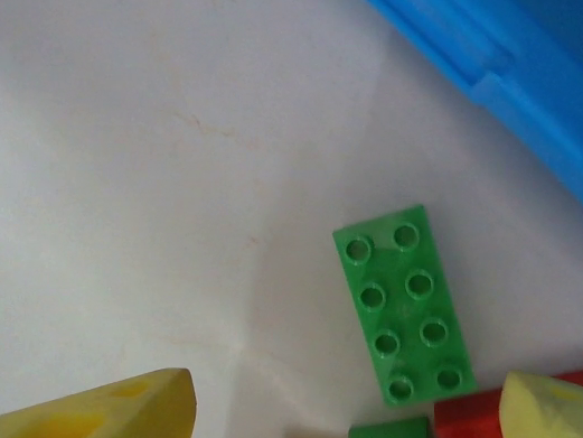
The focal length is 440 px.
The horizontal offset in the image from the tool tip to the green lego at pixel (404, 305) is 0.018 meters to the right.
